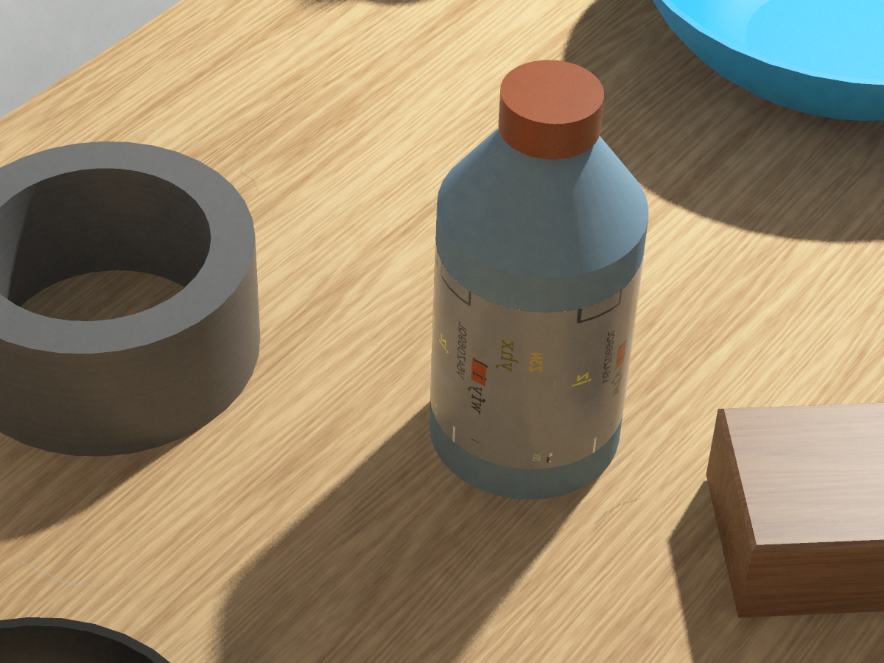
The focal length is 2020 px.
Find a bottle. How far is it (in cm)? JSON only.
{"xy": [535, 292], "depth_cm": 59.2}
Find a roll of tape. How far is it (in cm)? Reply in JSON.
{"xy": [143, 353], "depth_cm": 63.8}
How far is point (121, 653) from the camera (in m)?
0.57
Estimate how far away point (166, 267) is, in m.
0.72
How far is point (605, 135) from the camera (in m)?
0.79
